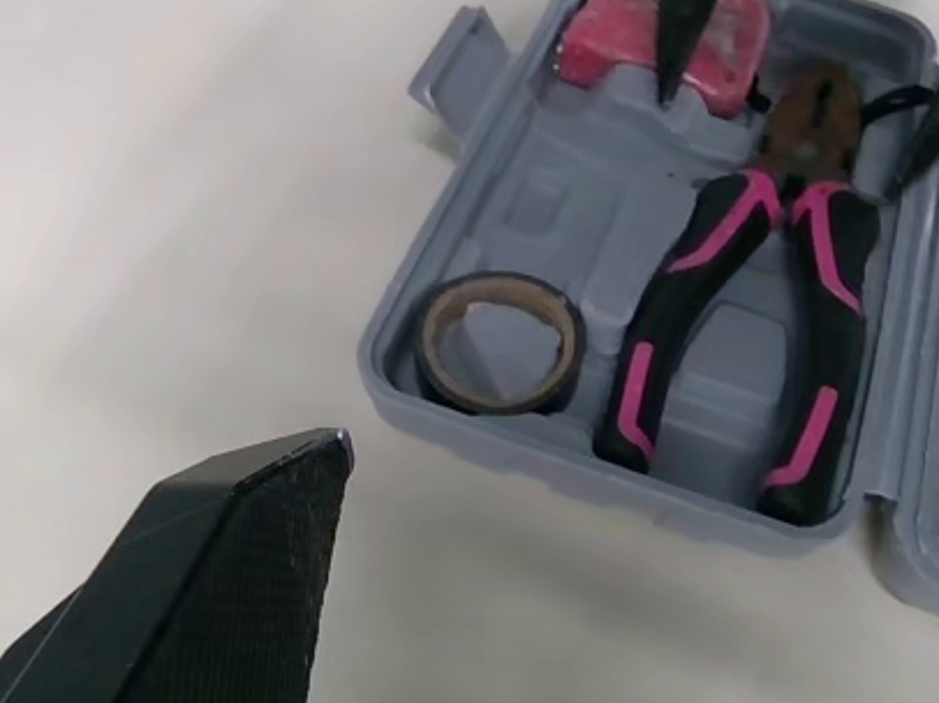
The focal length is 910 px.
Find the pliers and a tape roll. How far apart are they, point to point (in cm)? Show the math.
Pliers: at (792, 188), depth ≈ 25.5 cm
Tape roll: at (498, 287), depth ≈ 23.4 cm
Difference in the image plane ≈ 8.6 cm
Depth difference = 25.5 - 23.4 = 2.1 cm
Distance = sqrt(difference in the image plane^2 + depth difference^2) = sqrt(8.6^2 + 2.1^2) = 8.9 cm
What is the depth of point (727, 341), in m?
0.240
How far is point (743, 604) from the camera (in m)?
0.207
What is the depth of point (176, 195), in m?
0.256
